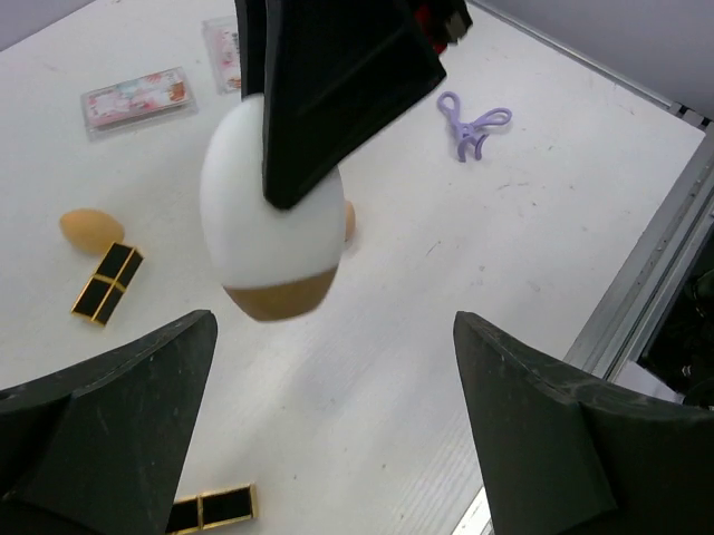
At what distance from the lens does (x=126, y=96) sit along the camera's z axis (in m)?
0.480

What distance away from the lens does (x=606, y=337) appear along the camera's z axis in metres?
0.405

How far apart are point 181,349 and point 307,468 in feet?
0.862

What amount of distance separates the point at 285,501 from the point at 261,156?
27.8cm

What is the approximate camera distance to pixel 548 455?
0.079m

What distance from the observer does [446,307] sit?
40.9cm

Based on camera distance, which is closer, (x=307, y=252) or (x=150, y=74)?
(x=307, y=252)

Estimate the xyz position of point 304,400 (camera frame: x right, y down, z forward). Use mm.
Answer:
(-37, 109, 368)

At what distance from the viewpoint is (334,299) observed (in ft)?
1.336

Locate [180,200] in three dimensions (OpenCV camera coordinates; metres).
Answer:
(-0.171, -0.073, 0.443)

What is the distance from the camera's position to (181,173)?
1.498 feet

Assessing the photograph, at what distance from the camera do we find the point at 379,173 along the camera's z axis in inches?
18.43

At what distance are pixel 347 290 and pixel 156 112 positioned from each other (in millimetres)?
292

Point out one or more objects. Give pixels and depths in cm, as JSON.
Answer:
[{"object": "table", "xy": [480, 256], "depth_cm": 43.2}, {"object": "smooth egg-shaped sponge", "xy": [240, 213], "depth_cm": 17.5}]

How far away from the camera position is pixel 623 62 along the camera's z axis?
57.7 cm

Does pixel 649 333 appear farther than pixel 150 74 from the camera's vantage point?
No

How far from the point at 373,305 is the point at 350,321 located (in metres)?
0.026

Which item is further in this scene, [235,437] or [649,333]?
[649,333]
